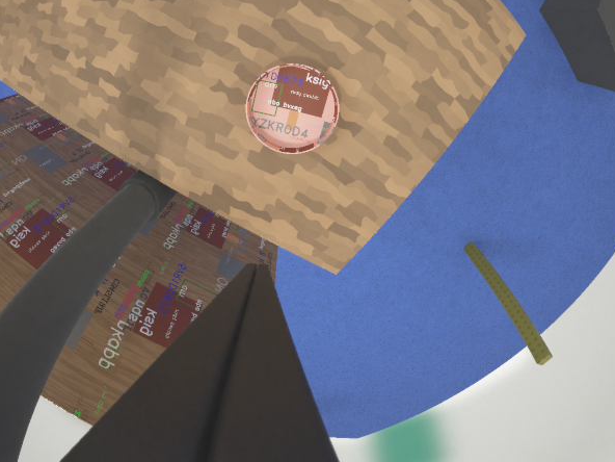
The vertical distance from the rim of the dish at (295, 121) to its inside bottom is 0.8 inches.
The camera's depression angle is 56°.
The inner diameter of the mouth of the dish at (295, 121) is 4.9 inches.
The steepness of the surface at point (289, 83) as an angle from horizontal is 0°.
